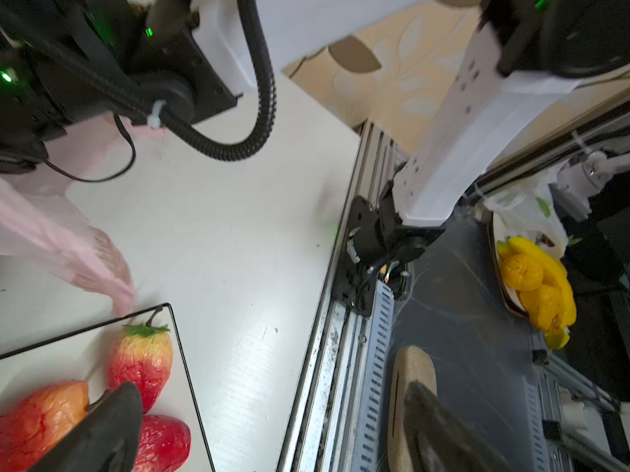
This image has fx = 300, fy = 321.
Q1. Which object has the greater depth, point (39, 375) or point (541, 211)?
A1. Point (541, 211) is the more distant one.

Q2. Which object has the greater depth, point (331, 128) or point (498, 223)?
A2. Point (498, 223) is the more distant one.

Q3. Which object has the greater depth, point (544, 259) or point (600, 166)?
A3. Point (600, 166) is the more distant one.

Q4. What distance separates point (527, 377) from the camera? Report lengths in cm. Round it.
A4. It's roughly 65 cm from the lens.

